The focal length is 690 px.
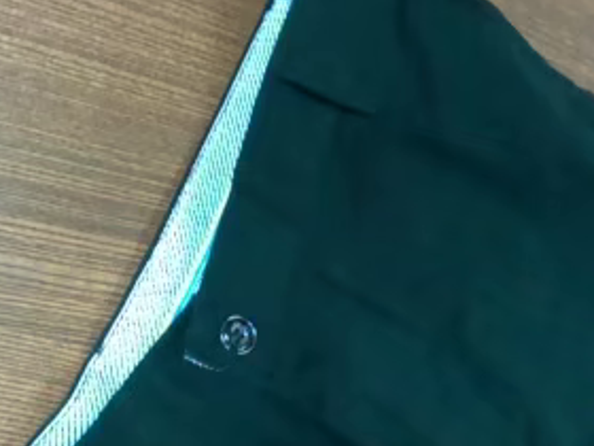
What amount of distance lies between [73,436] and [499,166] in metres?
0.225

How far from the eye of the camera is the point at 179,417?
0.256m

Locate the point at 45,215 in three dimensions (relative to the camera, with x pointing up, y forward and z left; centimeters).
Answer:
(0.3, 25.0, 9.4)

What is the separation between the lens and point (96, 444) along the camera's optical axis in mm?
241

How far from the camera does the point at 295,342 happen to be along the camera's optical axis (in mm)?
282

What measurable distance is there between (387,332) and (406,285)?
23 mm

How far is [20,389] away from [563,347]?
0.253 meters

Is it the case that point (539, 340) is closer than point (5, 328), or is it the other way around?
point (5, 328)

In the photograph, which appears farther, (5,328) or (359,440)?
(359,440)

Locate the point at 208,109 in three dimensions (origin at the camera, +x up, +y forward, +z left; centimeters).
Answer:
(4.7, 28.6, 3.7)

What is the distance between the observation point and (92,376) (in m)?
0.246

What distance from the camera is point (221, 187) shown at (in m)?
0.276

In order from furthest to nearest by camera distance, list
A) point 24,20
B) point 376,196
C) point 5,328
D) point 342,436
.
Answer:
point 376,196 > point 342,436 > point 24,20 > point 5,328

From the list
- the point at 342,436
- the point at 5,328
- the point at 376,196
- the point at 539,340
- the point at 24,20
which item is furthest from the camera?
the point at 539,340

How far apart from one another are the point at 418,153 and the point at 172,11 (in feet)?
0.411

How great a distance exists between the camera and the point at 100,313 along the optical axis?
253 mm

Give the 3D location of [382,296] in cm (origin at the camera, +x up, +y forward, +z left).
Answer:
(-3.2, 30.6, -3.7)

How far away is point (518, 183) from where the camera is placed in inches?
13.40

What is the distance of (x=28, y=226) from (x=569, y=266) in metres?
0.257

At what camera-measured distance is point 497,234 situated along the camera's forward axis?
33.6 centimetres

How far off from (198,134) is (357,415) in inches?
5.27

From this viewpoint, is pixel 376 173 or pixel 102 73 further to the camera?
pixel 376 173

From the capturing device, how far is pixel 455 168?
327 mm
